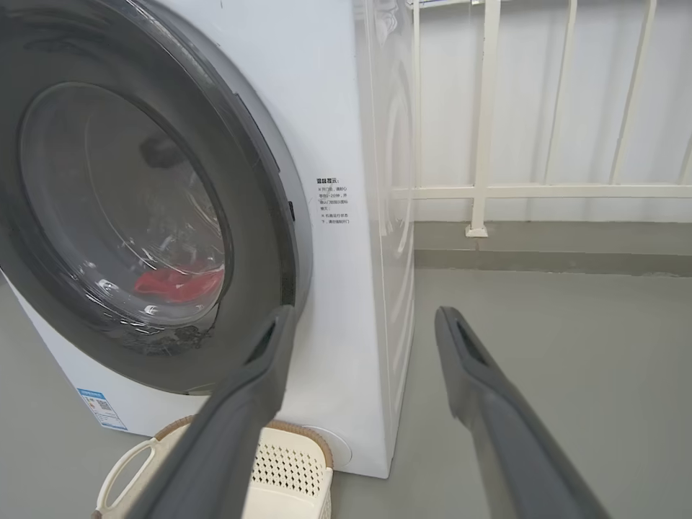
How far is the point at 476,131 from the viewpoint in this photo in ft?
4.18

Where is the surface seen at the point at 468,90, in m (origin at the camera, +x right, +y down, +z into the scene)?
(0.416, -0.577, 1.239)

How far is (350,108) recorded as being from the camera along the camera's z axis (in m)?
0.32

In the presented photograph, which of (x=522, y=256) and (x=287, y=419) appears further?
(x=522, y=256)

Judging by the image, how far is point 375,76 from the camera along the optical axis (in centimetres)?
36.3

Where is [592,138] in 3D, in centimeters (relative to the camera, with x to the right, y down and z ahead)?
(83.3, -40.9, 119.1)

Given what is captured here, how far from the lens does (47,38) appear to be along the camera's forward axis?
0.33 m

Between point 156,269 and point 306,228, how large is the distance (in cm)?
33.3

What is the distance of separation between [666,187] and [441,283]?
77.5cm

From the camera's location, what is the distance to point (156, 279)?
0.56 metres

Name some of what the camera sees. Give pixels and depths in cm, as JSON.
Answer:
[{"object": "low grey kerb", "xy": [579, 249], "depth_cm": 112.5}, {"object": "pale wall", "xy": [595, 86], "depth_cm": 113.7}]

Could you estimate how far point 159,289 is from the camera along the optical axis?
1.806 ft

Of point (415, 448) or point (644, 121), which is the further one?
point (644, 121)

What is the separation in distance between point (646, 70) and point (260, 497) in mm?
1539

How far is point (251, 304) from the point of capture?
0.40 metres

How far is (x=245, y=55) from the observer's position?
0.32 metres

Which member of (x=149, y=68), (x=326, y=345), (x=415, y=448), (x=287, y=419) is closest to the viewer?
(x=149, y=68)

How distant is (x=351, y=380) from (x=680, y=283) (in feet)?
3.76
